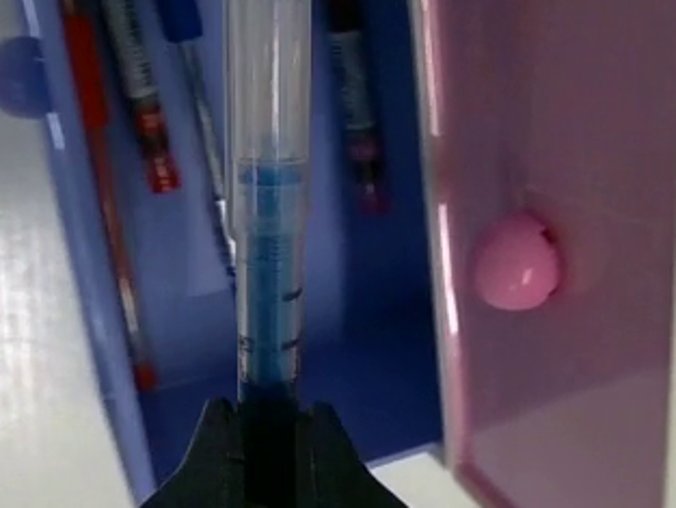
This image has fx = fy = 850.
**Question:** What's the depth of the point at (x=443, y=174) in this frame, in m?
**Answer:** Depth: 0.196m.

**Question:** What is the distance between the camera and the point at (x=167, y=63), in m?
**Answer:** 0.244m or so.

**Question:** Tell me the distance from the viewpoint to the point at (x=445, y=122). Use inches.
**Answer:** I'd say 7.5in.

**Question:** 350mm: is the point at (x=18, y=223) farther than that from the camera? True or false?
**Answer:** false

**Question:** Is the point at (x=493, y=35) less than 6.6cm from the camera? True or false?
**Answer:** false

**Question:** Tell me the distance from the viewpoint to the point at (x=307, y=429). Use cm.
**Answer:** Close to 12.7cm.

